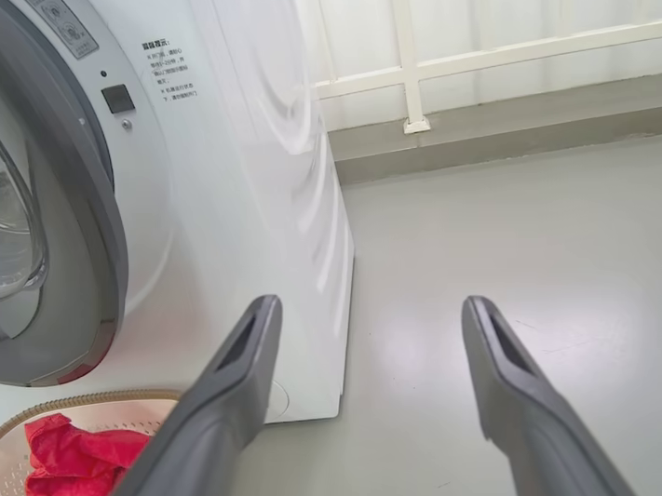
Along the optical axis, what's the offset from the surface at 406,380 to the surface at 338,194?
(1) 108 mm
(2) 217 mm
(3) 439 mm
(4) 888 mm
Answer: (2) 217 mm
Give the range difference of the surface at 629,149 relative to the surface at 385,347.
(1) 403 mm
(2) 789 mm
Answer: (1) 403 mm
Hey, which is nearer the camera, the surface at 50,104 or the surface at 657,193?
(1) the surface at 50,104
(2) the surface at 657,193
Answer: (1) the surface at 50,104
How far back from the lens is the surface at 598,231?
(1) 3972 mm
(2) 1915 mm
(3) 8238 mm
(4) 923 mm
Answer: (4) 923 mm
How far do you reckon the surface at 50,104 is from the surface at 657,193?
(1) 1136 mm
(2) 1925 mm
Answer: (1) 1136 mm
